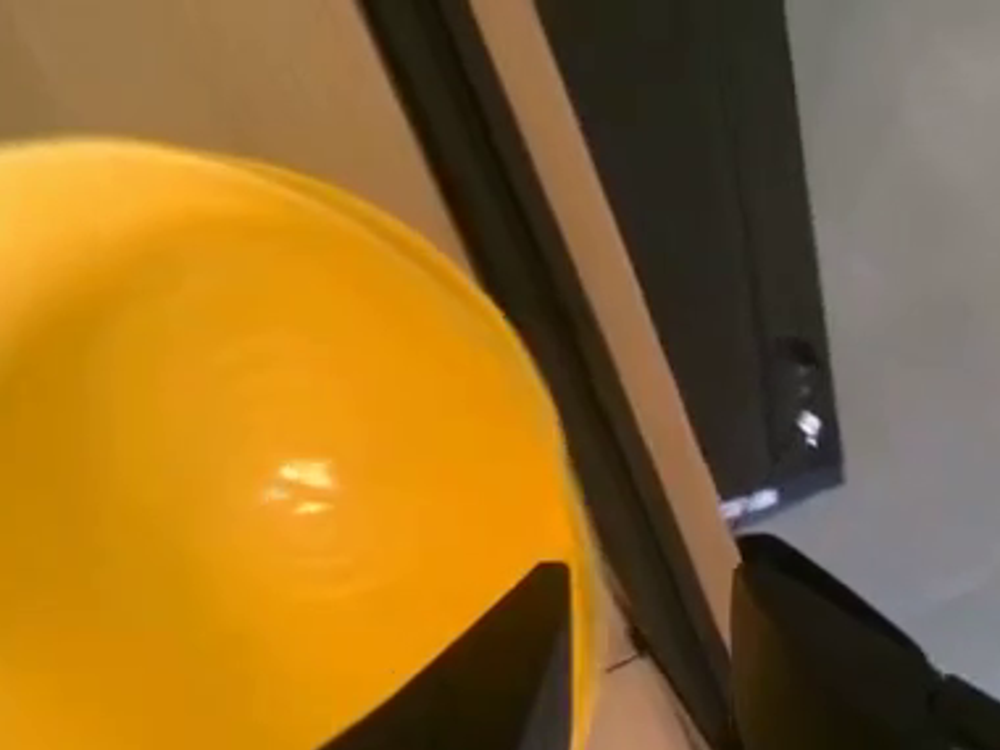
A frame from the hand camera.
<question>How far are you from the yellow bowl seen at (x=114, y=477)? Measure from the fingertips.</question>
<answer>11 centimetres</answer>
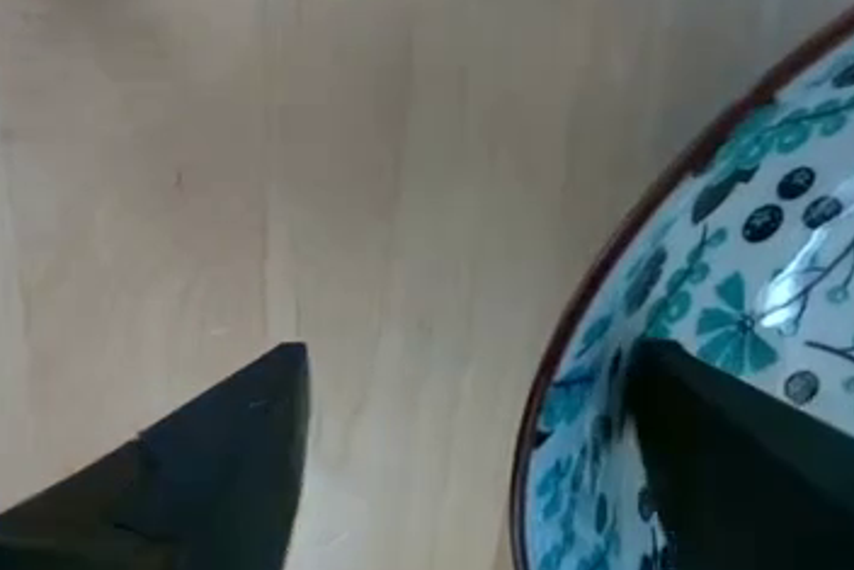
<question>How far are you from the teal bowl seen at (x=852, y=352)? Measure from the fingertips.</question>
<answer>6 centimetres</answer>
